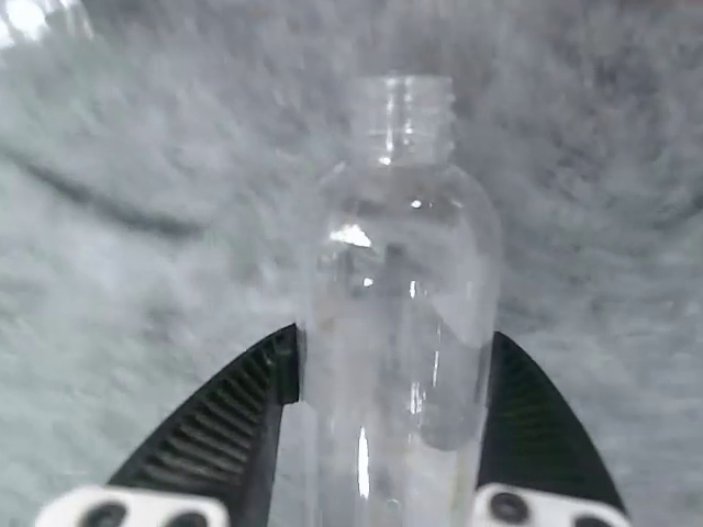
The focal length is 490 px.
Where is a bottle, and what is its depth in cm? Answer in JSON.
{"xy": [403, 251], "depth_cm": 12.0}
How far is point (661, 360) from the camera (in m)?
0.14
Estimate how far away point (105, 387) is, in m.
0.15
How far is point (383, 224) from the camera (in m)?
0.12
